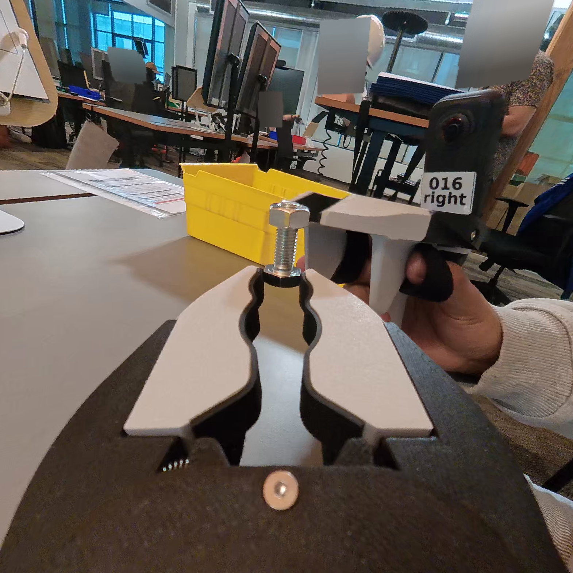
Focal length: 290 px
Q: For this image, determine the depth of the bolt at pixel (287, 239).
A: ~12 cm.
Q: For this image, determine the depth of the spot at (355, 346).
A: ~8 cm.
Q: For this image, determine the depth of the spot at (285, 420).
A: ~21 cm.
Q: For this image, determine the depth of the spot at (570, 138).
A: ~478 cm.
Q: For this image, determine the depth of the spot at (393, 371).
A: ~8 cm.
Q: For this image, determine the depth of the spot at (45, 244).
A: ~35 cm.
